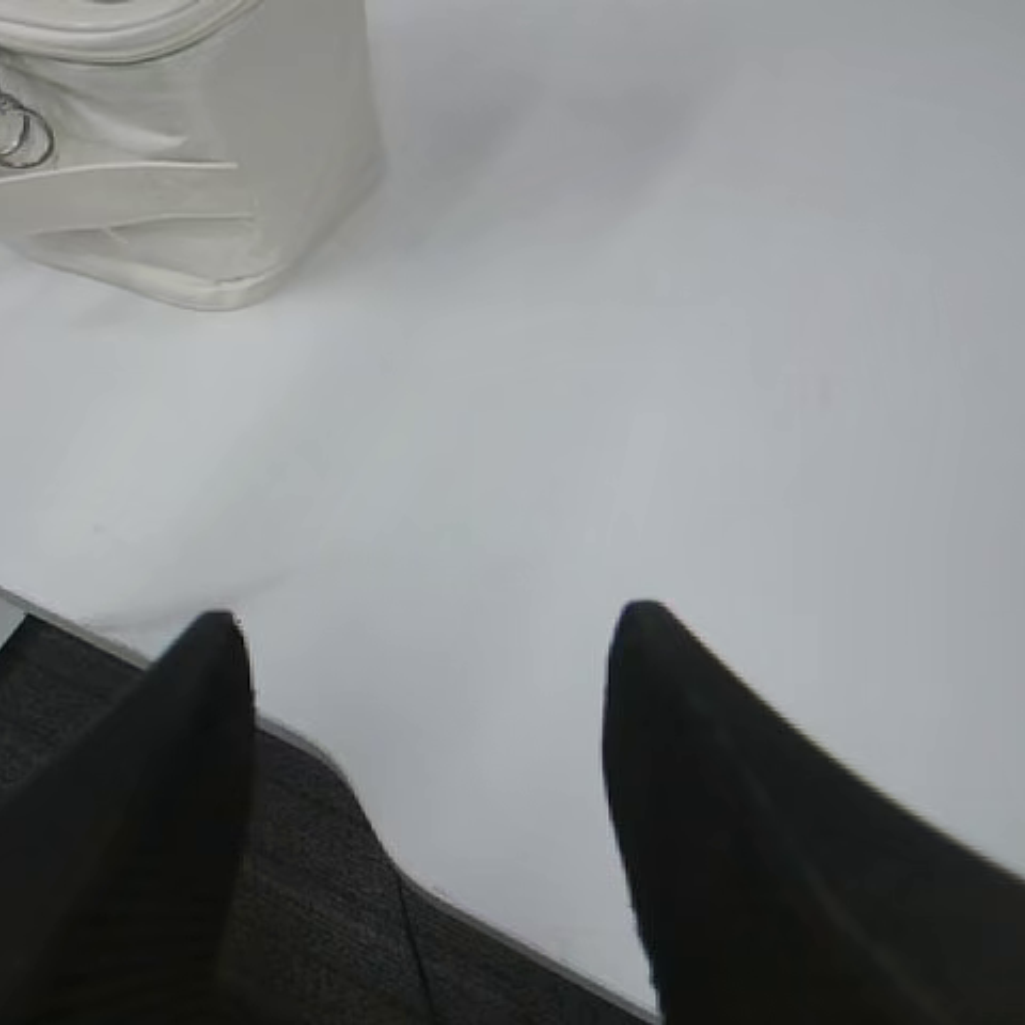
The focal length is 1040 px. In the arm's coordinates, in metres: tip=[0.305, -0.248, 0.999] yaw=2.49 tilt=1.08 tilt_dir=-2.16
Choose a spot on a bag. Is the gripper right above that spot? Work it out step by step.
Bag: at (139, 148)
Where the gripper would land: (511, 1013)
Error right in the image ≈ -0.118 m
Error up in the image ≈ 0.290 m
Image right, in the arm's axes = (cos(yaw), sin(yaw)) = (cos(2.49), sin(2.49)) = (-0.795, 0.606)
Image up, in the arm's axes = (-sin(yaw), cos(yaw)) = (-0.606, -0.795)
Move = error right × image right + error up × image up = -0.118 × (-0.795, 0.606) + 0.290 × (-0.606, -0.795) = (-0.082, -0.302) m
Target = tip + move = (0.305, -0.248) + (-0.082, -0.302) = (0.223, -0.550) m
Length of the move = √((-0.082)² + (-0.302)²) = 0.313 m
Lined up (within 0.02 m)? 0.313 ≥ 0.02, so no
